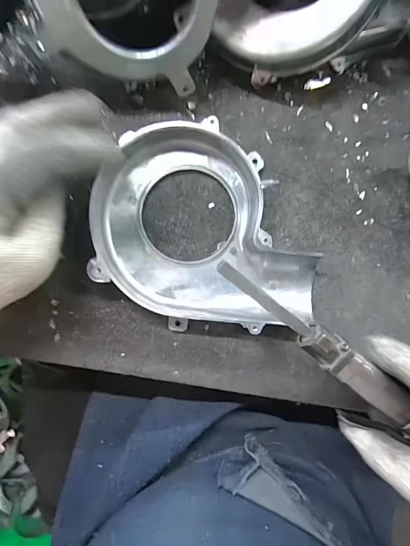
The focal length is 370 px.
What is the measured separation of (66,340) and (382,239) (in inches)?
11.65

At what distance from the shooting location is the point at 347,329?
33.5cm

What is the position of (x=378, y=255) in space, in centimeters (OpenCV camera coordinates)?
(15.8, -1.6, 33.8)

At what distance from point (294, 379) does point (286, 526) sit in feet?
0.393

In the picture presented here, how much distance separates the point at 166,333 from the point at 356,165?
22.7 centimetres

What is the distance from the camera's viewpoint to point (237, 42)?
0.960 ft

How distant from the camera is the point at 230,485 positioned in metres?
0.336

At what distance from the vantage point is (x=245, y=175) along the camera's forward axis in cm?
30.5

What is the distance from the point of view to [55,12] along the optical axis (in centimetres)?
25.5

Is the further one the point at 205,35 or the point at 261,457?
the point at 261,457

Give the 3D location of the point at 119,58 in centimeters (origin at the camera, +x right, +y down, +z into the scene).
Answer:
(-6.3, -16.0, 27.6)

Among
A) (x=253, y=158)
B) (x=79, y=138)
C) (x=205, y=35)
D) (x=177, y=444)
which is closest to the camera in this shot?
(x=79, y=138)

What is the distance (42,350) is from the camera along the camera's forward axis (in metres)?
0.324

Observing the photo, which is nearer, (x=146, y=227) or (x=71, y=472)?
(x=146, y=227)

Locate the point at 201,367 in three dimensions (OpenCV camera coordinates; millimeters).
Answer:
(-3, 84, 331)

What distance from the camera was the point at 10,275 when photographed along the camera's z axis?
0.236 m

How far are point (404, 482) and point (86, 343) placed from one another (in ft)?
0.884

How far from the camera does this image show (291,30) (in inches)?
11.11

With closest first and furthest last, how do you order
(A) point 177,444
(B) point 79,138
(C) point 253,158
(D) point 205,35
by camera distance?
(B) point 79,138
(D) point 205,35
(C) point 253,158
(A) point 177,444

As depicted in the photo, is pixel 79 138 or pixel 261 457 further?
pixel 261 457

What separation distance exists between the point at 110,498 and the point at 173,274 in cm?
22.7

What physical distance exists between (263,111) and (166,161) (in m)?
0.097

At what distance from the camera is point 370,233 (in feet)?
1.103
